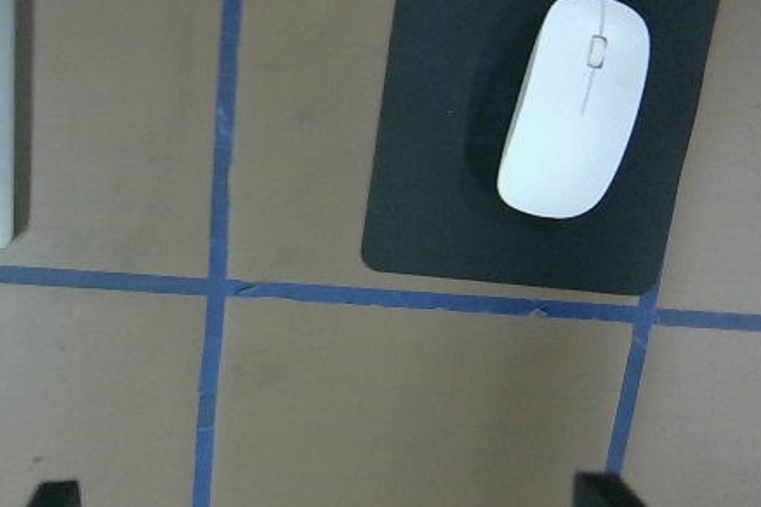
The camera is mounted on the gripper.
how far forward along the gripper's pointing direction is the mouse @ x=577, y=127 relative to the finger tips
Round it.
Roughly 0.24 metres
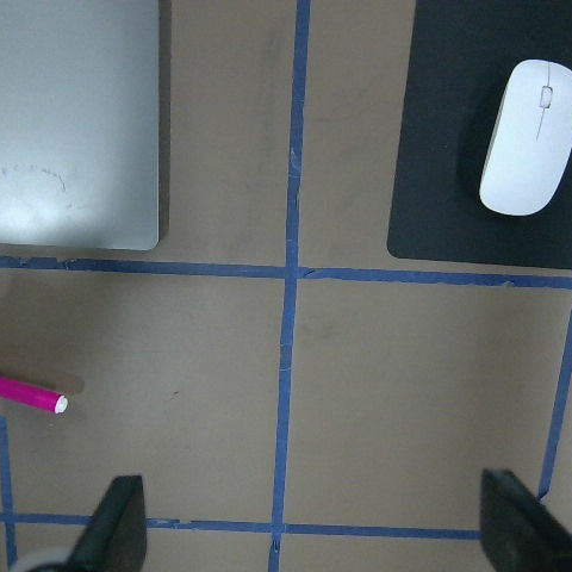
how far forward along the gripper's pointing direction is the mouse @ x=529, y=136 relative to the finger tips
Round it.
Roughly 0.26 metres
